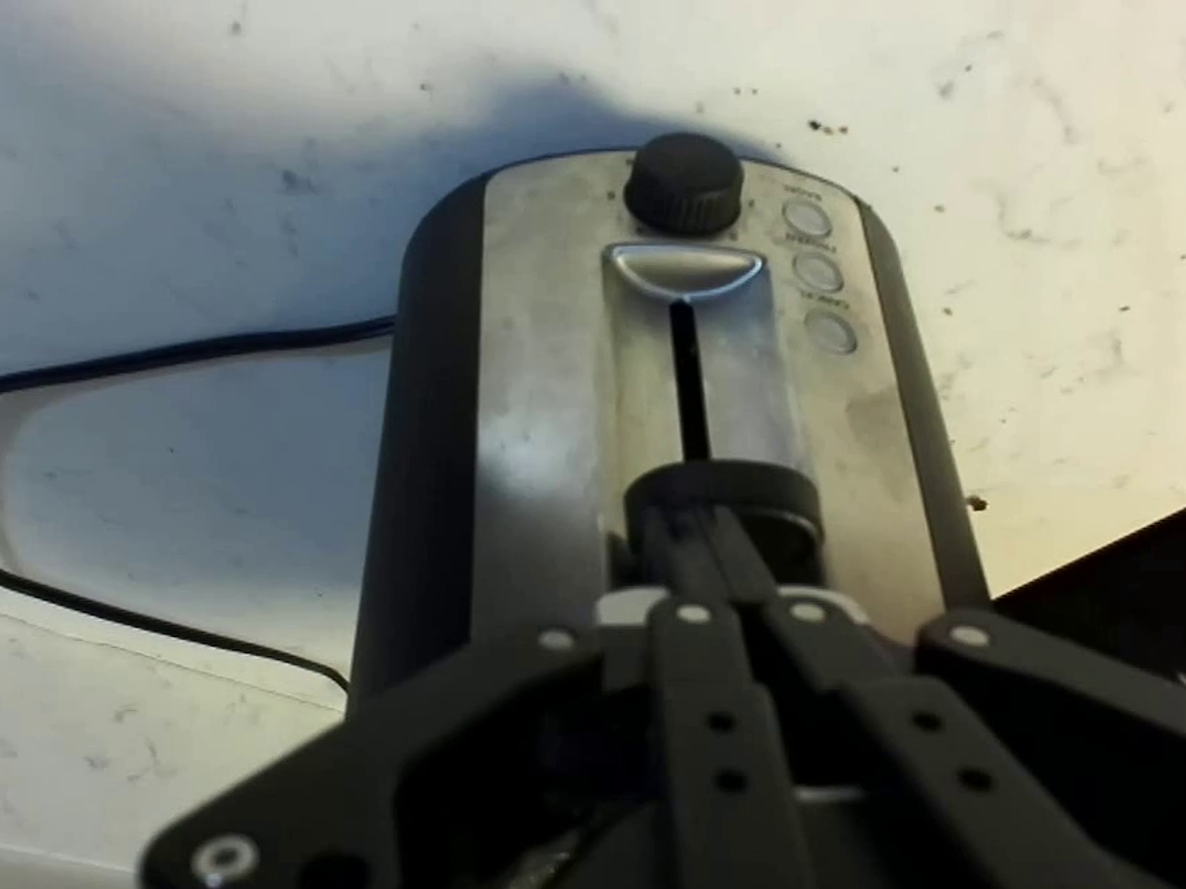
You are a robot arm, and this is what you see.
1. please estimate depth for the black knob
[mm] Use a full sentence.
The camera sees the black knob at a depth of 235mm.
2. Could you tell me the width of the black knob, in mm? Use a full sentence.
The span of the black knob from edge to edge is 27mm.
